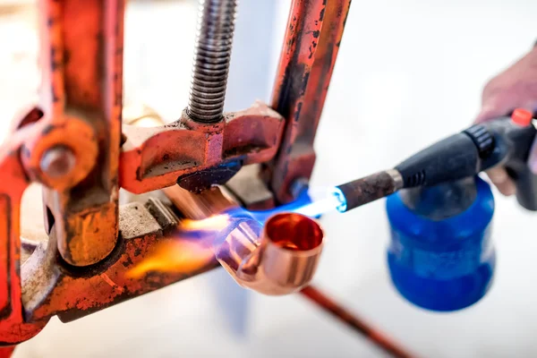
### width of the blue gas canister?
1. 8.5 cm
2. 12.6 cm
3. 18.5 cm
1. 8.5 cm

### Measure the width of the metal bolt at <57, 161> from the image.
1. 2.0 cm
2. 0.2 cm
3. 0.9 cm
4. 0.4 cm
1. 2.0 cm

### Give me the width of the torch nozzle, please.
1.8 cm

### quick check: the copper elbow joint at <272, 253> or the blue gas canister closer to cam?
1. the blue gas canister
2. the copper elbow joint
2. the copper elbow joint

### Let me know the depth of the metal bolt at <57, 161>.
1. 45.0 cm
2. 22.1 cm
1. 45.0 cm

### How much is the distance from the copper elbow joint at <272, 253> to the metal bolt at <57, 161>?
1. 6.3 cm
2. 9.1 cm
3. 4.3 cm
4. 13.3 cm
4. 13.3 cm

